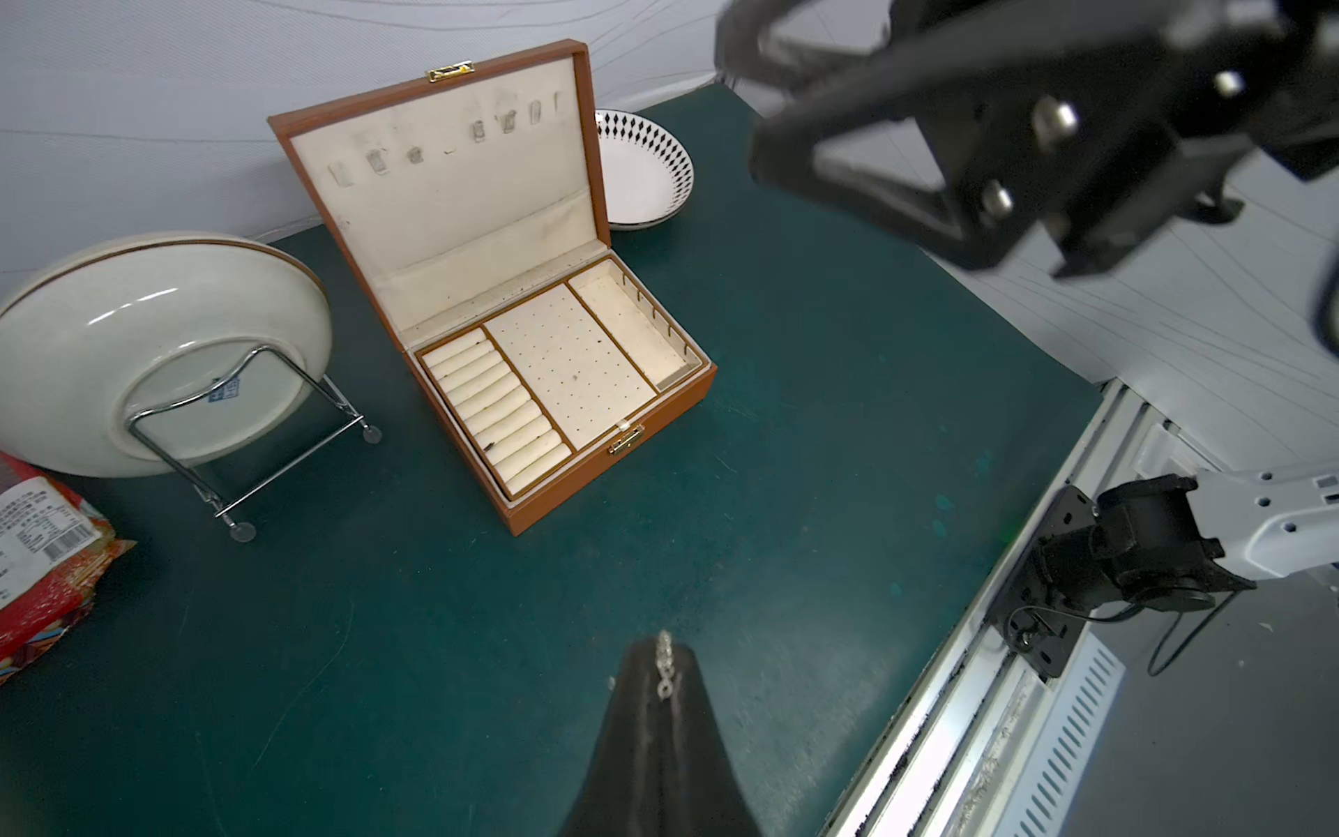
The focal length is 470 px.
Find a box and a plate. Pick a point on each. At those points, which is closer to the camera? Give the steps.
Box: pixel (448, 167), depth ~ 37.0 cm
Plate: pixel (644, 158), depth ~ 64.8 cm
Comparison: 37.0 < 64.8
Closer: box
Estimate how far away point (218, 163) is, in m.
0.435
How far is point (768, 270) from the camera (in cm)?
60.5
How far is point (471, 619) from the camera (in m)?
0.372
